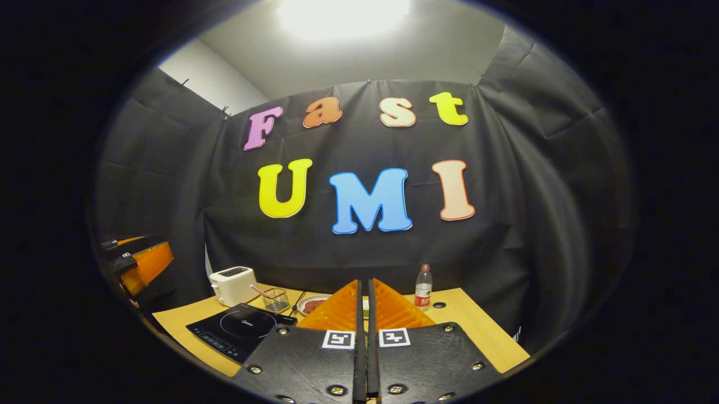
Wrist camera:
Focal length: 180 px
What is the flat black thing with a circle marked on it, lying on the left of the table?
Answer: An induction cooktop
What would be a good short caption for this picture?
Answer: Robot gripper facing a kitchen-style tabletop
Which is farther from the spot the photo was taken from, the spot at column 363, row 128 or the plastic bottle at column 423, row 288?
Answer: the spot at column 363, row 128
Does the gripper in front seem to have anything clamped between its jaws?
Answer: No, nothing visible
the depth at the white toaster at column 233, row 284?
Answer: 0.525 m
